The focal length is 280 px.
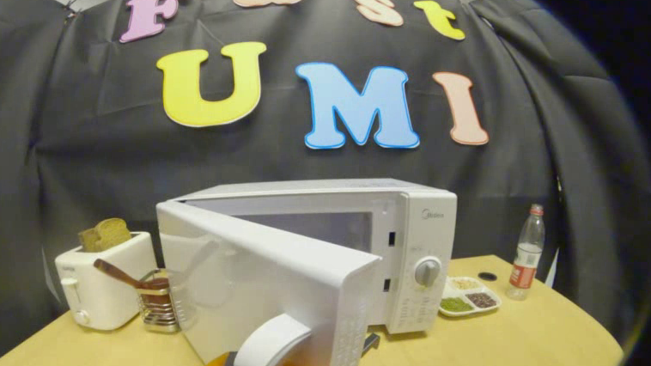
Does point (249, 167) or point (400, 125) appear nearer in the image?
point (249, 167)

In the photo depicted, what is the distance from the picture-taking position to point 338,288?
108 millimetres

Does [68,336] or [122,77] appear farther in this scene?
[122,77]

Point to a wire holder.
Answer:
[159, 309]

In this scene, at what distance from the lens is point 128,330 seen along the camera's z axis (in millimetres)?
357

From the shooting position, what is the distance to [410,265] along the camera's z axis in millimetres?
393

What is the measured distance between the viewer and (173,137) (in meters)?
0.725

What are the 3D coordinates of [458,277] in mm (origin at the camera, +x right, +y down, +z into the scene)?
(381, 259, 653)

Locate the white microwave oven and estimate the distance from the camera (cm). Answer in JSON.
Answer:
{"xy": [404, 245], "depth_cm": 39.5}

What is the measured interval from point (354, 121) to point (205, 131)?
0.456 m

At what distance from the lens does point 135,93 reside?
699 mm

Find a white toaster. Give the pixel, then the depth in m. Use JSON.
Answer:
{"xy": [96, 289], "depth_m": 0.326}

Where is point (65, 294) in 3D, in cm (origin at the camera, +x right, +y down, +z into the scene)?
(-49.6, 22.9, 30.9)

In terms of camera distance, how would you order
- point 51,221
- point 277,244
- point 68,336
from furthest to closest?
point 51,221, point 68,336, point 277,244

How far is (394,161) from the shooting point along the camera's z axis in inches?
34.99

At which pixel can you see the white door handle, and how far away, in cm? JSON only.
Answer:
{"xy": [270, 348], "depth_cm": 10.3}

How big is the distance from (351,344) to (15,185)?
3.316 ft

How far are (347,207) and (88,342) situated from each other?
1.822ft

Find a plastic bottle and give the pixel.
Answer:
(527, 253)

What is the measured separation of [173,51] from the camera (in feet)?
2.466

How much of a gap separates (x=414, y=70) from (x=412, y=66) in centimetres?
2.1

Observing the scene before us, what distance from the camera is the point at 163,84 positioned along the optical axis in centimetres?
72.5
